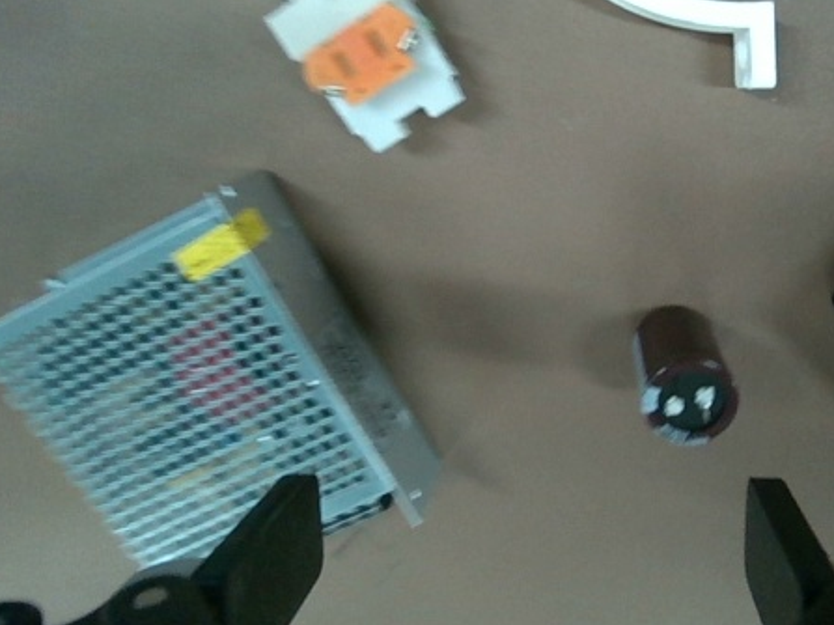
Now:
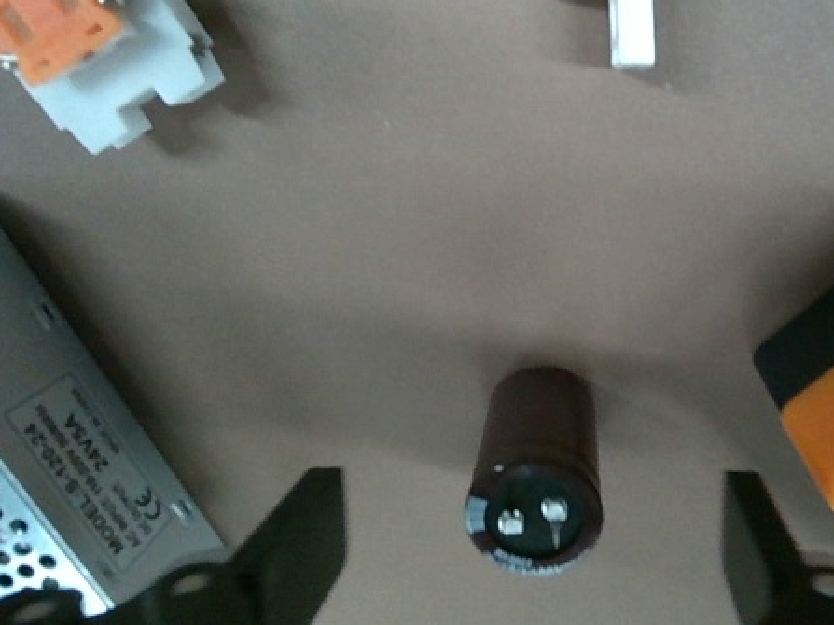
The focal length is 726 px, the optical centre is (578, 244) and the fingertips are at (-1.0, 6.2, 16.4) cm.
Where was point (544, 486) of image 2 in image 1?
[698, 379]
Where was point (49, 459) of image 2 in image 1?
[337, 369]
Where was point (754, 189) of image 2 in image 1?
out of view
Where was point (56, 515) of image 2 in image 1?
[350, 406]
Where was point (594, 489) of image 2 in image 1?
[730, 382]
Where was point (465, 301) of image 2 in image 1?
[620, 258]
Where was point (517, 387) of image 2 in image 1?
[662, 318]
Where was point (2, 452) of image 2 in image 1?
[321, 359]
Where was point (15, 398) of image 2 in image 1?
[316, 326]
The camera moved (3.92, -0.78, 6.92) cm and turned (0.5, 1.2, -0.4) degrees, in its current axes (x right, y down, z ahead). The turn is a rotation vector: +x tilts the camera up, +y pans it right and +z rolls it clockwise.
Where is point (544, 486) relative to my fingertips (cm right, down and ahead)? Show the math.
Match in image 1: (698, 379)
Lens distortion: small
Without the rotation = (698, 379) rotated by (-0.5, -1.2, 0.4) degrees = (682, 386)
Disparity in x = 682 − 544 = 138 px
Pixels from centre = 682 − 578 = 104 px
Depth = (focal length × move right − pixels from centre × move ahead) / disparity = (726 × 3.92 − 104 × 6.92) / 138 = (2845.92 − 719.68) / 138 = 2126.24 / 138 = 15.4 cm
Right of the camera = (x − centre x) × depth / focal length = (544 − 578) × 15.4 / 726 = -0.7 cm
Down from the camera = (y − centre y) × depth / focal length = (486 − 244) × 15.4 / 726 = 5.1 cm
Offset = (right, down, depth) − fingertips = (-0.7, 5.1, 15.4) − (-1.0, 6.2, 16.4) = (0.3, -1.1, -1.0) cm
Between the fingers? maybe
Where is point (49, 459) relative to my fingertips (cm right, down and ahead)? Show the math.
Match in image 1: (337, 369)
Lens distortion: small
Without the rotation = (337, 369) rotated by (-0.5, -1.2, 0.4) degrees = (319, 375)
Disparity in x = 319 − 49 = 270 px
Pixels from centre = 319 − 578 = -259 px
Depth = (focal length × move right − pixels from centre × move ahead) / disparity = (726 × 3.92 − (-259) × 6.92) / 270 = (2845.92 − (-1792.28)) / 270 = 4638.2 / 270 = 17.2 cm
Right of the camera ≈ -12.7 cm
Down from the camera ≈ 5.2 cm
Offset = (right, down, depth) − fingertips = (-12.7, 5.2, 17.2) − (-1.0, 6.2, 16.4) = (-11.7, -1.0, 0.8) cm
Between the fingers? no
